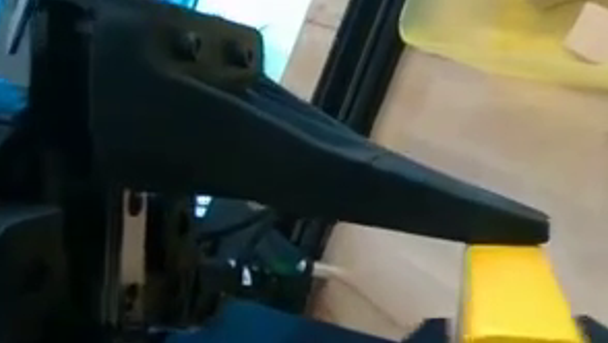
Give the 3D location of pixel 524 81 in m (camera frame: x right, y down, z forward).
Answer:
(0.141, -0.059, 0.421)

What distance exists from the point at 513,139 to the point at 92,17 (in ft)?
1.071

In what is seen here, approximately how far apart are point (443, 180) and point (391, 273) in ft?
1.193

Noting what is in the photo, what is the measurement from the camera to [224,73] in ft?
0.462

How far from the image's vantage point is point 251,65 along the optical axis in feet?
0.487

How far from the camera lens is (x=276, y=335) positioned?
0.514ft

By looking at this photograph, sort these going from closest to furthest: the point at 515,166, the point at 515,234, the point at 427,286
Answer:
the point at 515,234 < the point at 515,166 < the point at 427,286

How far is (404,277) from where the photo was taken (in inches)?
18.36

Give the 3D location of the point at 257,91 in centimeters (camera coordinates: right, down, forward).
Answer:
(-0.8, -1.5, 13.9)

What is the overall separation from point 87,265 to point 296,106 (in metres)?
0.051

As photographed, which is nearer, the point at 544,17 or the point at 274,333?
the point at 274,333

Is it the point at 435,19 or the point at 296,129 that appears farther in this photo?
the point at 435,19

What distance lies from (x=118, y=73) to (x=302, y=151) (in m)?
0.035

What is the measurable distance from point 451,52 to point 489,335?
1.135 feet

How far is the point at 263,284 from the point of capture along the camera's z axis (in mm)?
554

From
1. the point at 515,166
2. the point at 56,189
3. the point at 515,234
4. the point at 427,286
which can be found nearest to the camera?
the point at 515,234

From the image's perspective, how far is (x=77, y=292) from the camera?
140 mm

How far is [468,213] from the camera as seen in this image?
0.122m

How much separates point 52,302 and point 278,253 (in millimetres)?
435

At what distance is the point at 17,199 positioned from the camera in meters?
0.142

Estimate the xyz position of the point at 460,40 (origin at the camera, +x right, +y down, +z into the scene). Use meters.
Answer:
(0.103, -0.086, 0.438)

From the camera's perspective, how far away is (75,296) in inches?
5.52

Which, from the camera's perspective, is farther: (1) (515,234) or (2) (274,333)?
(2) (274,333)
